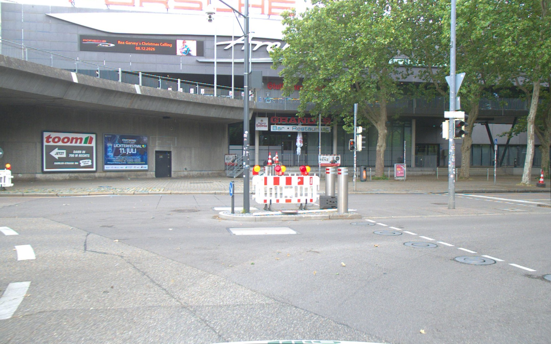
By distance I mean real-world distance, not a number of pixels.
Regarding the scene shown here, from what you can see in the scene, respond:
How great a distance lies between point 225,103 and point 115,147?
8.94 metres

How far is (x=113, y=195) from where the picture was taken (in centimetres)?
2334

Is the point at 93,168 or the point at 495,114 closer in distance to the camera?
the point at 93,168

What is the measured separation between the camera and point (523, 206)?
665 inches

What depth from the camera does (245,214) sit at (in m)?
13.2

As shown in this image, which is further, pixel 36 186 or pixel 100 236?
pixel 36 186

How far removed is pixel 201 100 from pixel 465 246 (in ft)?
93.2

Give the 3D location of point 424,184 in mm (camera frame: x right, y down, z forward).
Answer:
(9545, 974, 30636)

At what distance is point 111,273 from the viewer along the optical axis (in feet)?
21.5

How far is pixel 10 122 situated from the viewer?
31.1 metres

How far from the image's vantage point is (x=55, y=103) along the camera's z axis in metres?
29.9

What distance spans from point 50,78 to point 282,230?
20.9 m

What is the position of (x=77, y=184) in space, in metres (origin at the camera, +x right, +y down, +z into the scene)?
(-12.89, 0.91, 29.42)

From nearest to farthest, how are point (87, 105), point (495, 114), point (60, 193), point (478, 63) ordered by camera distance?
1. point (60, 193)
2. point (478, 63)
3. point (87, 105)
4. point (495, 114)

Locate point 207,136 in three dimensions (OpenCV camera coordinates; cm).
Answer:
(-652, -283, 4158)

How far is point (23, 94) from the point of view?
85.7 ft

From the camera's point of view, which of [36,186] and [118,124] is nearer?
[36,186]

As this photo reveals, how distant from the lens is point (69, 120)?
108 ft

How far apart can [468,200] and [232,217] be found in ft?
38.8

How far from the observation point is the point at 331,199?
14.7 m

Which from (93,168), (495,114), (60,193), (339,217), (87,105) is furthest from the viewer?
(495,114)

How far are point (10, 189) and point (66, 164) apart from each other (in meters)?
6.99

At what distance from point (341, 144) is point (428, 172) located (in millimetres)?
8616
